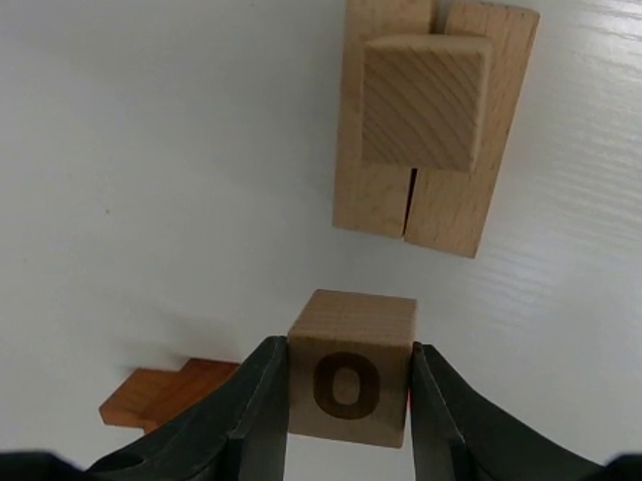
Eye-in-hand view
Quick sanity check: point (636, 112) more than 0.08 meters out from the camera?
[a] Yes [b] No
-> a
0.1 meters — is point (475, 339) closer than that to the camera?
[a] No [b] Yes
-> a
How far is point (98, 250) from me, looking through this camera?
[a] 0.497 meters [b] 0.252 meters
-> b
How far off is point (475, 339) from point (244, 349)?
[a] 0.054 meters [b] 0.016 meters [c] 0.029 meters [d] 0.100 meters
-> d
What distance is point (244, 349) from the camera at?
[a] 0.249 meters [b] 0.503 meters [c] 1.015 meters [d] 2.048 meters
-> a
